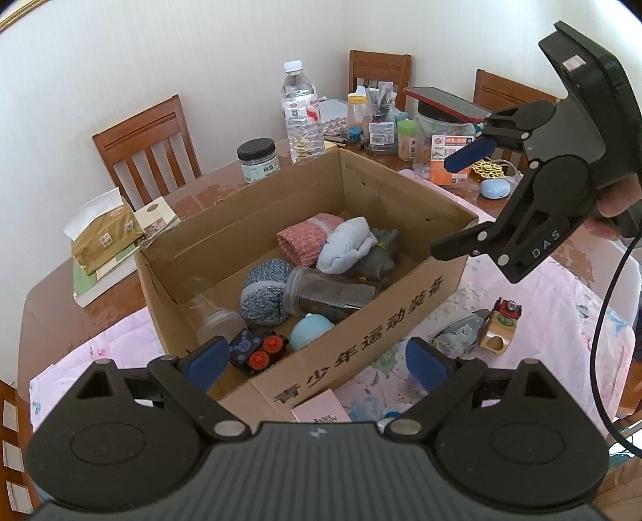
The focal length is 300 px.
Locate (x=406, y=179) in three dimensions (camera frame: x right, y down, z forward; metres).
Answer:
(0.097, -0.098, 0.307)

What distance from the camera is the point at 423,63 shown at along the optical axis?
1.00 meters

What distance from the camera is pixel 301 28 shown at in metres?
1.08

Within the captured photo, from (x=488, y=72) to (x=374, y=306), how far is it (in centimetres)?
111.0

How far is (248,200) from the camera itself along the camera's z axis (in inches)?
13.74

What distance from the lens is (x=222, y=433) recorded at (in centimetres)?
5.8

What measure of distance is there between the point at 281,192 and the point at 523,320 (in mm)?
336

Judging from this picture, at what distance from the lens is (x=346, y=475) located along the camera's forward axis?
1.81 inches

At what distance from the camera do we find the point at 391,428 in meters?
0.06

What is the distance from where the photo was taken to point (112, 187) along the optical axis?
39.57 inches

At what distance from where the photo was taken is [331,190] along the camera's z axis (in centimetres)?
41.3

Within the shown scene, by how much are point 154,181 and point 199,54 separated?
0.57 meters

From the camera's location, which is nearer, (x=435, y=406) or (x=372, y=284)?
(x=435, y=406)

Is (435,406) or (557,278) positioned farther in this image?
(557,278)

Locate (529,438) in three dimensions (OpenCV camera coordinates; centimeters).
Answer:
(4.8, 3.9, 4.7)

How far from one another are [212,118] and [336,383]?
1249 mm

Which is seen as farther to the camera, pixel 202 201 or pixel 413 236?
pixel 202 201

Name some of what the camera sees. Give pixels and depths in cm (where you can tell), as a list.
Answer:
- water bottle [301, 112]
- clear jar [325, 293]
- open cardboard box [401, 321]: 26.2 cm
- toy train [500, 325]: 23.9 cm
- red-cased phone [445, 104]: 36.6 cm
- pen holder [381, 120]: 53.2 cm
